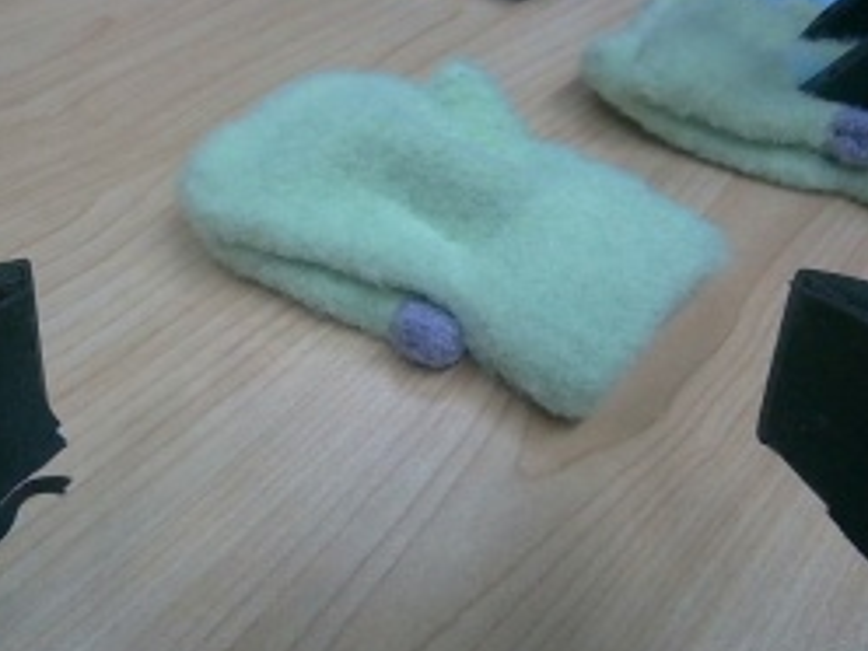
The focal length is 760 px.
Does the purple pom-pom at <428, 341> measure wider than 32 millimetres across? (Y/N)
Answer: N
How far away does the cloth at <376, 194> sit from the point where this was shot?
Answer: 170 millimetres
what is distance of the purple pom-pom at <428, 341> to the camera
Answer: 154 millimetres
